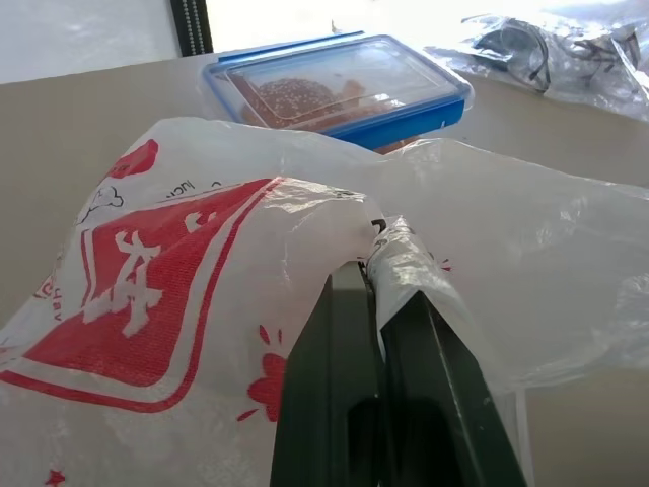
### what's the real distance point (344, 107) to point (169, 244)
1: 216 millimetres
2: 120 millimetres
1

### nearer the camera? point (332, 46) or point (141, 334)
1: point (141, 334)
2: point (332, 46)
1

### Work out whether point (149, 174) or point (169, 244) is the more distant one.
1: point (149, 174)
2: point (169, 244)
1

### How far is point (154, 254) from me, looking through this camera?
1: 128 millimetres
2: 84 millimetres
1

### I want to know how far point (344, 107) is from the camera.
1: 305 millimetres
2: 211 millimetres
1

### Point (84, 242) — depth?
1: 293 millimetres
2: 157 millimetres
2

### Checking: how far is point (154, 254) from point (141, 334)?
26 millimetres

